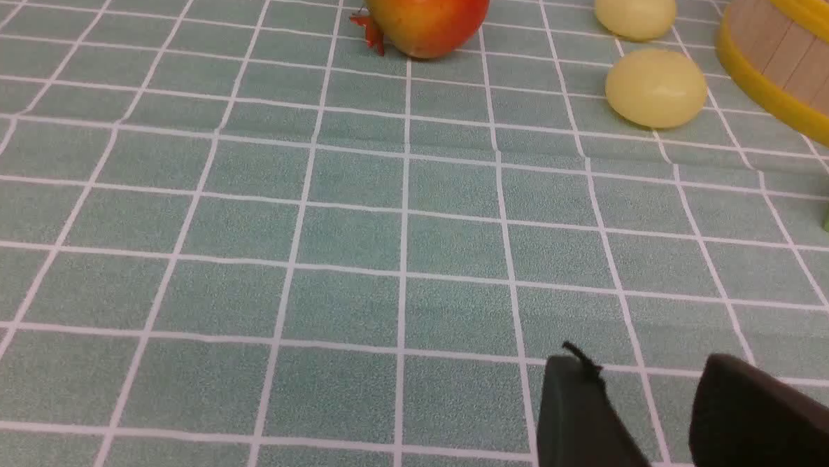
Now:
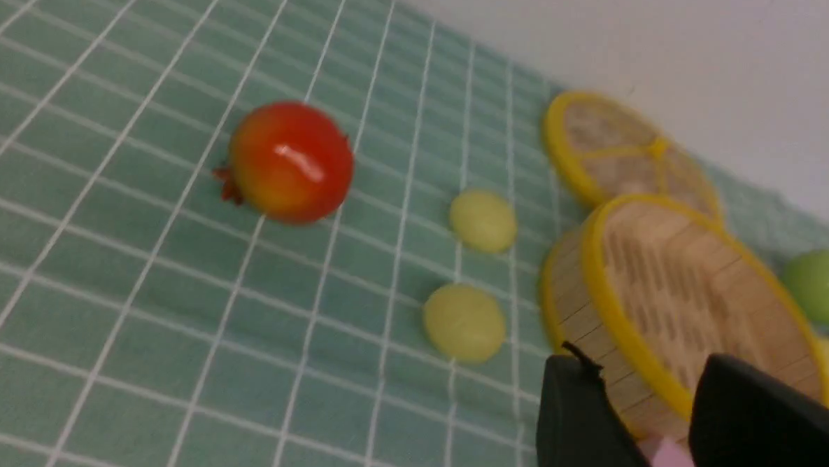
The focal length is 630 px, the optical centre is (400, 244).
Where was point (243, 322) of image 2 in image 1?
[425, 140]
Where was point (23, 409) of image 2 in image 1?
[251, 234]
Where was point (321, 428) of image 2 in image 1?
[540, 209]
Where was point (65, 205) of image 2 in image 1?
[229, 84]
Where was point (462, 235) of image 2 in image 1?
[619, 29]
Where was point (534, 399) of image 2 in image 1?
[762, 151]
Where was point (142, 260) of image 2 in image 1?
[313, 111]
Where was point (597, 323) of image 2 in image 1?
[810, 47]
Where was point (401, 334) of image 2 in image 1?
[589, 123]
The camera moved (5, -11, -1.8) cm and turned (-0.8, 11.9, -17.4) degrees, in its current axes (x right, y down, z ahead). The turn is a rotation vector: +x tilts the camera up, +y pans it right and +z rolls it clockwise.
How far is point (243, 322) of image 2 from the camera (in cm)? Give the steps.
Match in image 1: (425, 140)
Lens distortion: small
Corrected for the turn = (425, 140) rotated by (0.8, -11.9, 17.4) degrees = (327, 123)
Shift in y = 123 - 322 = -199 px
Pixels from centre = 123 - 244 = -121 px
Depth = (focal length * move down - pixels from centre * move ahead) / shift = (630 * (-11) - (-121) * (-1.8)) / (-199) = (-6930 - 217.8) / (-199) = -7147.8 / (-199) = 35.9 cm
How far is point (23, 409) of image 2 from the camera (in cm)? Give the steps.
Match in image 1: (251, 234)
Lens distortion: small
Corrected for the turn = (251, 234) rotated by (0.8, -11.9, 17.4) degrees = (118, 156)
Shift in y = 156 - 409 = -253 px
Pixels from centre = 156 - 244 = -88 px
Depth = (focal length * move down - pixels from centre * move ahead) / shift = (630 * (-11) - (-88) * (-1.8)) / (-253) = (-6930 - 158.4) / (-253) = -7088.4 / (-253) = 28.0 cm
